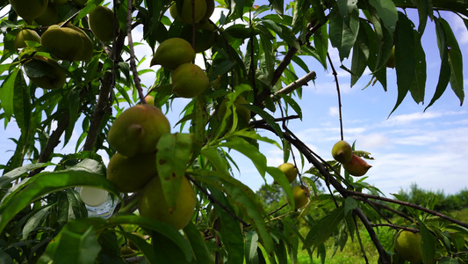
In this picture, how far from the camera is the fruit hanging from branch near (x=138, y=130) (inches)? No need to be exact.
24 inches
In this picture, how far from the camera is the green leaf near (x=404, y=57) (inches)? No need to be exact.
33 inches
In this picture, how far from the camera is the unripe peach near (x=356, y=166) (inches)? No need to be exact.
43 inches
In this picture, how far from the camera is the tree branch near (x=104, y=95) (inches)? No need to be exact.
42 inches
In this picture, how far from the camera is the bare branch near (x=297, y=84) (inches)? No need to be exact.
44 inches
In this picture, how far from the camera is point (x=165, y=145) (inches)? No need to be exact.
23 inches
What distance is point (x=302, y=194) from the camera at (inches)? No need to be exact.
43 inches
